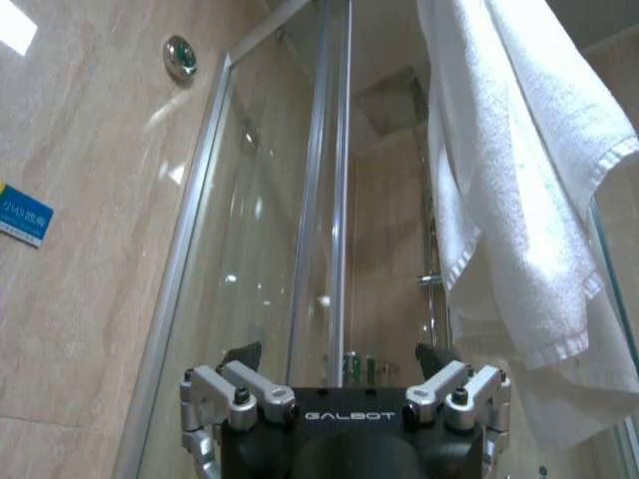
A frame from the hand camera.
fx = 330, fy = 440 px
Which one's nearer, the spot at pixel x=319, y=265 or the spot at pixel x=150, y=223?
the spot at pixel x=319, y=265
Ranking the spot at pixel x=472, y=56 and the spot at pixel x=93, y=411 by distance from the camera, which comes out farther?
the spot at pixel x=93, y=411
Distance of the spot at pixel x=131, y=387 from the lens, in inches?
26.3 inches
Along the viewing direction, how far away is the spot at pixel x=396, y=334, in inches?
51.0 inches
